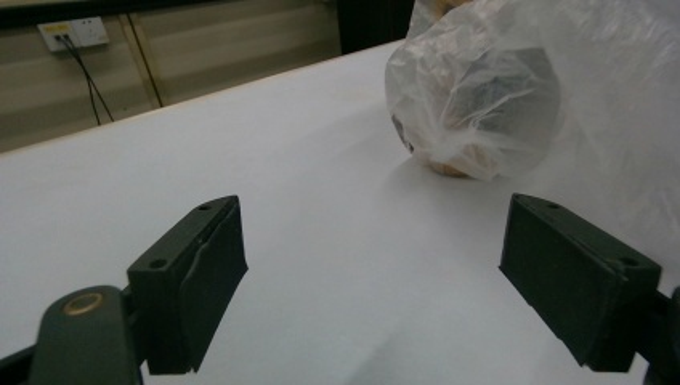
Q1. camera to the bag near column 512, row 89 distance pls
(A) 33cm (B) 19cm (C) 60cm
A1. (B) 19cm

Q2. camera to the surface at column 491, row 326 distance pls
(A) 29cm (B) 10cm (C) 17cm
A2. (C) 17cm

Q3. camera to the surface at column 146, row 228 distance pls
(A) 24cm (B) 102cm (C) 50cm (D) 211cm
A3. (A) 24cm

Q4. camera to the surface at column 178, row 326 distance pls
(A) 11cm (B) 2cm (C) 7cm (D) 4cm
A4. (C) 7cm

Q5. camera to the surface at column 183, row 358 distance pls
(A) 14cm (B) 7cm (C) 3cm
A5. (B) 7cm

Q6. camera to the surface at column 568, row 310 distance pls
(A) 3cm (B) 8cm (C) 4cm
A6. (B) 8cm

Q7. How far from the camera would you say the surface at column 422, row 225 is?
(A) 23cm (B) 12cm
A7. (A) 23cm

